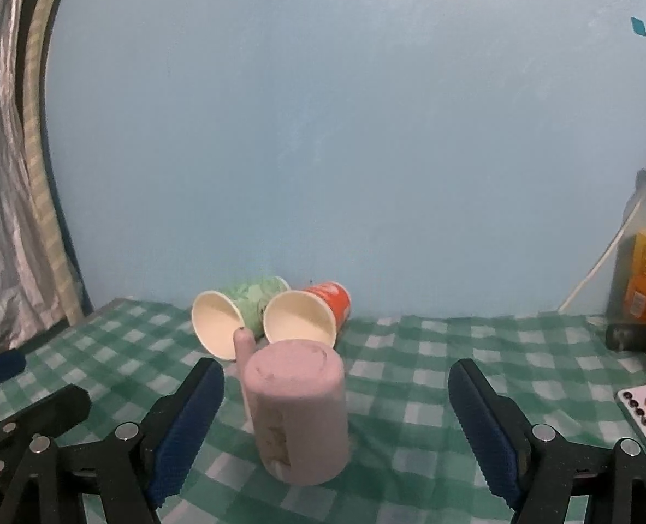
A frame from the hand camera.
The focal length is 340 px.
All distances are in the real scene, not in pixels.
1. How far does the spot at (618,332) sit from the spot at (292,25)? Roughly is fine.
About 59cm apart.
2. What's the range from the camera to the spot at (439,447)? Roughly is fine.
Looks like 23cm.
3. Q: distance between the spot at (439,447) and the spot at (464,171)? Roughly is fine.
Close to 32cm.
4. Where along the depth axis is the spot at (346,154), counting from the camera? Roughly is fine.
I'd estimate 42cm.
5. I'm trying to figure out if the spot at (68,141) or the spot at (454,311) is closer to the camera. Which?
That would be the spot at (454,311).
